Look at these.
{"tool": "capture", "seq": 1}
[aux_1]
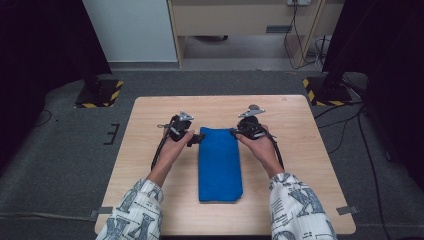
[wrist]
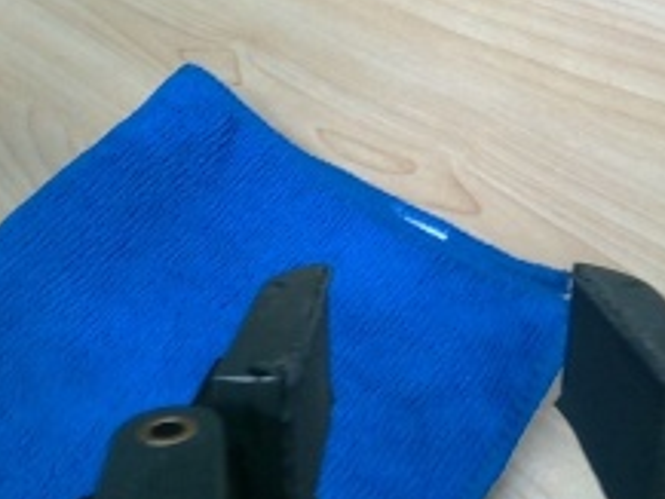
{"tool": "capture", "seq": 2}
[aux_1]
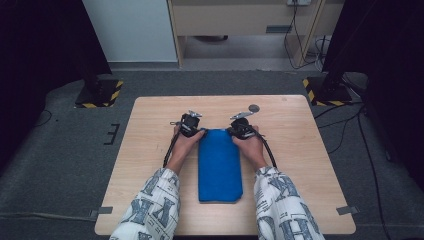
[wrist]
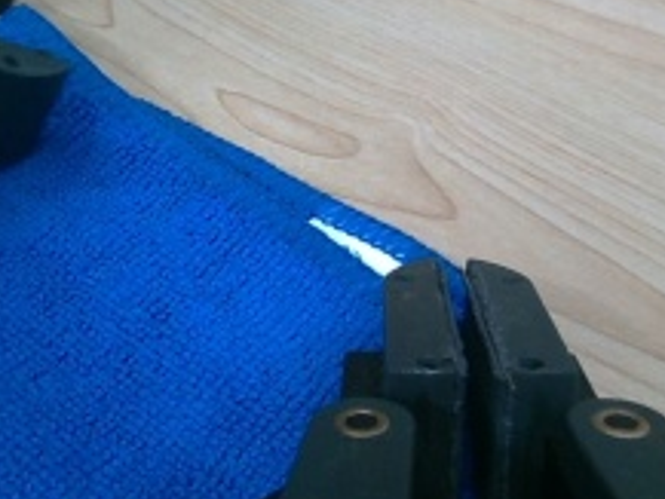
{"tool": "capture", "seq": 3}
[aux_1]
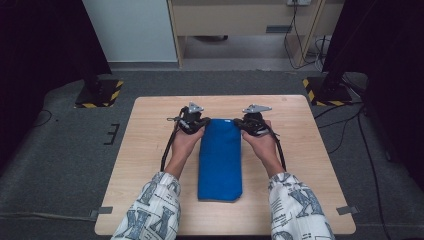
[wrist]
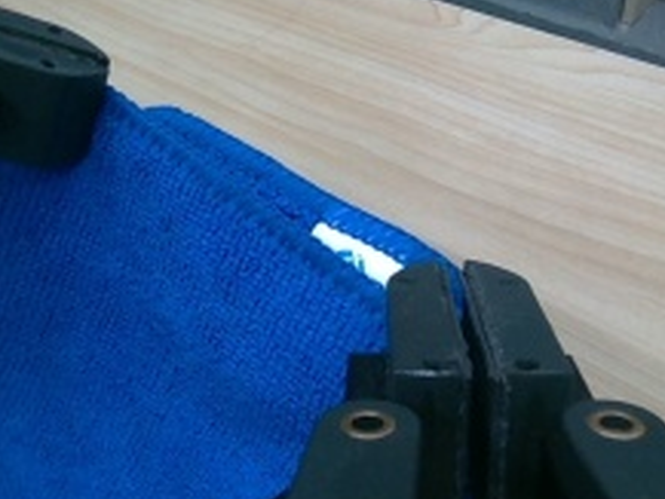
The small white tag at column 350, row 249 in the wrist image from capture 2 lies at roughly 10 centimeters from the camera.
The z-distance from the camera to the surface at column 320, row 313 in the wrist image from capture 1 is 9 centimeters.
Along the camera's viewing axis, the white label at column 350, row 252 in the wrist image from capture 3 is 11 centimeters out.
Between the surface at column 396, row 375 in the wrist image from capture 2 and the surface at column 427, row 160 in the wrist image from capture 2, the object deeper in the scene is the surface at column 427, row 160 in the wrist image from capture 2.
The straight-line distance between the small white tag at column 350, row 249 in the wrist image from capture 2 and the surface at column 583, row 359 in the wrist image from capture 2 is 4 centimeters.
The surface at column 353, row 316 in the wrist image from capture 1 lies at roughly 18 centimeters from the camera.
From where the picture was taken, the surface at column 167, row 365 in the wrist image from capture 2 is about 9 centimeters away.
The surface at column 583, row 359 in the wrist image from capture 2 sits 11 centimeters from the camera.
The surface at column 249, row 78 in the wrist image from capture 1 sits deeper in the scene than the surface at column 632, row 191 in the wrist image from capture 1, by 5 centimeters.
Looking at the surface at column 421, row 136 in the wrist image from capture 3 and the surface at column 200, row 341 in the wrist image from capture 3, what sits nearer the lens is the surface at column 200, row 341 in the wrist image from capture 3.
